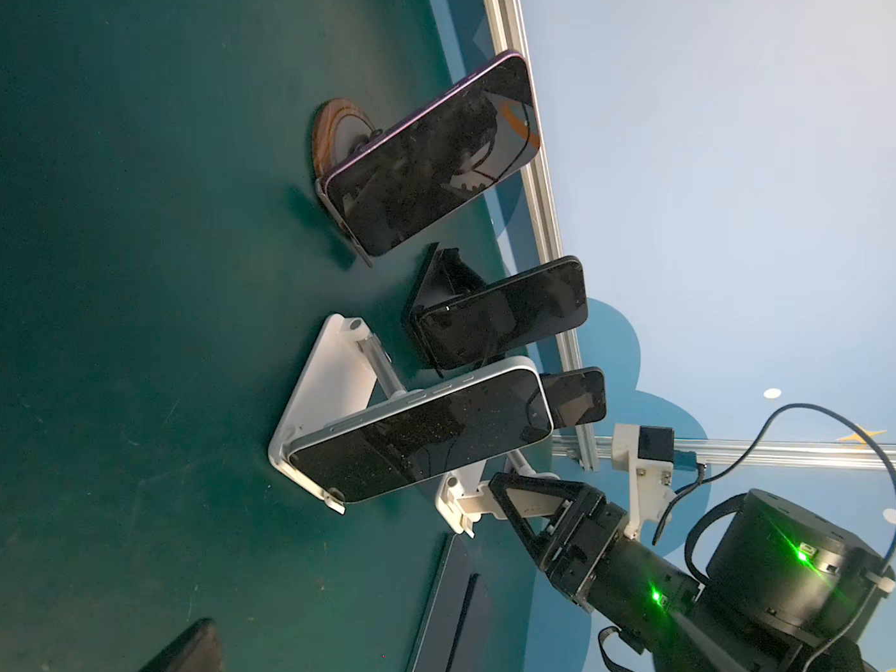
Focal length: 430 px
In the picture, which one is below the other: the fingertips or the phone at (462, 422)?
the fingertips
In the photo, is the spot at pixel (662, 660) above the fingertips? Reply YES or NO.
NO
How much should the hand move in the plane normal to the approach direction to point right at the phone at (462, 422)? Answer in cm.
1.2 to the right; 4.3 down
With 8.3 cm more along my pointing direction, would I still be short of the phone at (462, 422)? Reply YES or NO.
YES
